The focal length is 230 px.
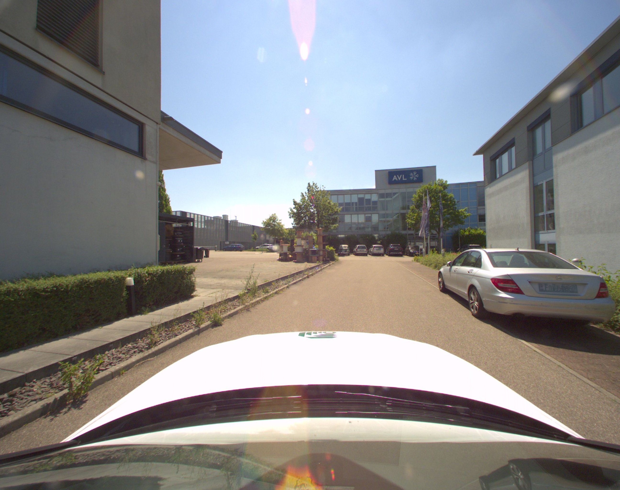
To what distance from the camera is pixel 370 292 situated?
302 inches

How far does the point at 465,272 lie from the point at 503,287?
133 cm

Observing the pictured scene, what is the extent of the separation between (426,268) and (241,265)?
40.9ft

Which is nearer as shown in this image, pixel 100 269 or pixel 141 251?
pixel 100 269

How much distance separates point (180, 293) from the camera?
5798 millimetres

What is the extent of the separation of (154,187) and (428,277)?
36.6 feet

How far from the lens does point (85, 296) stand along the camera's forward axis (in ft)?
12.4

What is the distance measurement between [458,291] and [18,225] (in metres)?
9.06

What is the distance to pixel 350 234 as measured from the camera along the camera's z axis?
41.8 m

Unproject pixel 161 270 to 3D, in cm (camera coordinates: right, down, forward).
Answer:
(-342, 60, 520)

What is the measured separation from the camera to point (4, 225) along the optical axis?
3733 millimetres

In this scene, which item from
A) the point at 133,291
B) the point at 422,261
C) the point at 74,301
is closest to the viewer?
the point at 74,301

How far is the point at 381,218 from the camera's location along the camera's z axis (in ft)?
135

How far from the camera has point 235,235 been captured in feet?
244

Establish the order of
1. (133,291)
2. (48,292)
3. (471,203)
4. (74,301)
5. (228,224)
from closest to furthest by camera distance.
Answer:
(48,292), (74,301), (133,291), (471,203), (228,224)

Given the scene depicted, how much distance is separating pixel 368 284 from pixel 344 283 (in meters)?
0.96

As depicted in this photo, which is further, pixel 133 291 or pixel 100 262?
pixel 100 262

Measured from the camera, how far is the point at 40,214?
414cm

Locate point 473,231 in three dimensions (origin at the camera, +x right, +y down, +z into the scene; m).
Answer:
(23.24, -1.67, 33.91)

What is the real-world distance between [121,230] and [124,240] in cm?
26

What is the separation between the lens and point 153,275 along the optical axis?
5169 millimetres

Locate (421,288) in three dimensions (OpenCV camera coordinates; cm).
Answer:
(374, 153, 808)

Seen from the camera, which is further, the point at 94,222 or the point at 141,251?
the point at 141,251
